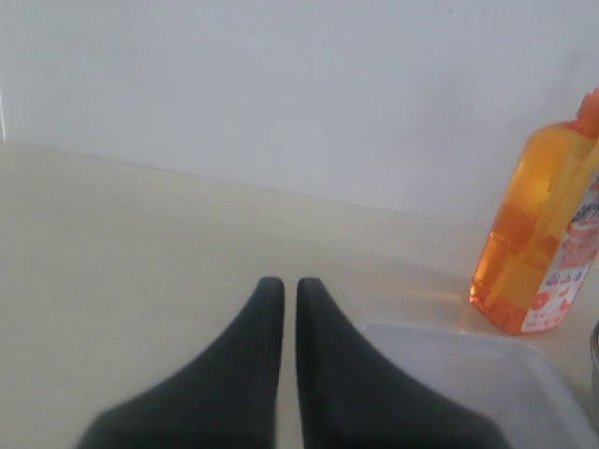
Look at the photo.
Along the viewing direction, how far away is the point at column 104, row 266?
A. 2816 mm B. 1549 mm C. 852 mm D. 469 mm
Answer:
D
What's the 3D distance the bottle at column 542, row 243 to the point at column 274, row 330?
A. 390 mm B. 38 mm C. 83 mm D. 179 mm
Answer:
A
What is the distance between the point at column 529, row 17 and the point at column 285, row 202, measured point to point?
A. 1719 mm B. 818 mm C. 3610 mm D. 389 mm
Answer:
D
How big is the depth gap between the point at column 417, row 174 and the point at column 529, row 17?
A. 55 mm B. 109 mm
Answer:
B
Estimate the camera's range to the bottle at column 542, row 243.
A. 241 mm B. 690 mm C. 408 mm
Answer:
C
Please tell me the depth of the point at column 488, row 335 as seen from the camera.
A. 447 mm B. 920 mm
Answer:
A
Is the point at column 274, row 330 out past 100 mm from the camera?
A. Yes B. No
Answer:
B
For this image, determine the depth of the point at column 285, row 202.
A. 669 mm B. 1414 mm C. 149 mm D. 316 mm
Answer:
A
